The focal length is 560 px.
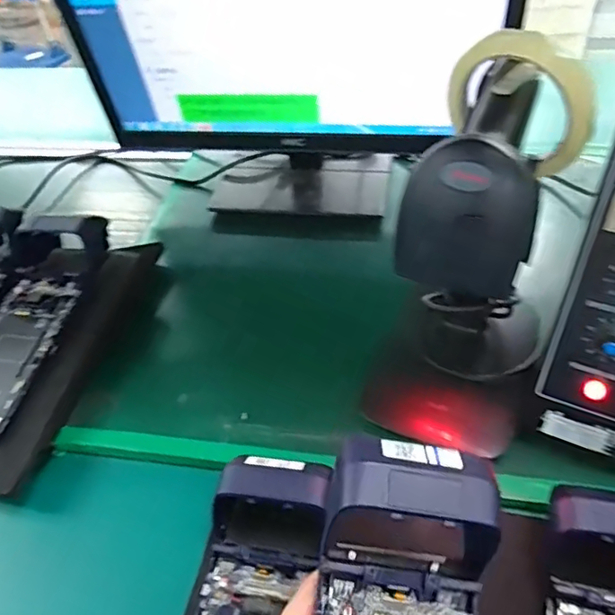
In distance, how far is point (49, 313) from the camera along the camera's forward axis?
1.648ft

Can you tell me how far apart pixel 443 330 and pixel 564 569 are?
0.649 ft

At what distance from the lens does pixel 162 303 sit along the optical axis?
22.20 inches

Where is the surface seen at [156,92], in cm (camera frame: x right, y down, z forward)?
(-16.6, -23.7, 61.3)

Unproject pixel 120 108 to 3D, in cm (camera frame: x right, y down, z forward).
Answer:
(-21.7, -23.1, 64.6)

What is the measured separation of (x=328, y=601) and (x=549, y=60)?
33.0 centimetres

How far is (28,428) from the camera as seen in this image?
0.443m

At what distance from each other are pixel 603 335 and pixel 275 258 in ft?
1.295

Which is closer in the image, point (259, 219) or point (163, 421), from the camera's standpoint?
point (163, 421)

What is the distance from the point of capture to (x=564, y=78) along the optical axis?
34.0 centimetres

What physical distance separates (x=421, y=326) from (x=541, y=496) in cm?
16.6

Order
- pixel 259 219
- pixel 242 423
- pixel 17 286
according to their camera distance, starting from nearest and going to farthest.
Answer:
pixel 242 423 < pixel 17 286 < pixel 259 219

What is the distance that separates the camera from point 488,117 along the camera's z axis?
0.325 meters

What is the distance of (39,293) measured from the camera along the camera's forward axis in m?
0.518

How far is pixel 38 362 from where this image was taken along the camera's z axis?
1.556 ft

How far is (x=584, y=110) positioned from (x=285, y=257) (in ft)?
1.267

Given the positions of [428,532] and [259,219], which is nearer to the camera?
[428,532]

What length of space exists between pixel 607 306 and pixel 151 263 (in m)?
0.421

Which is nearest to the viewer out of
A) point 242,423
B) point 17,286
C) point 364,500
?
point 364,500

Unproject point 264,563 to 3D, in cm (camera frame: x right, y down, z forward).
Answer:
(-2.8, 16.7, 36.6)

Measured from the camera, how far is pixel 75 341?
49.3 centimetres

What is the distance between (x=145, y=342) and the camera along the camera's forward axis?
52.7cm

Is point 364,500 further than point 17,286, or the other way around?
point 17,286
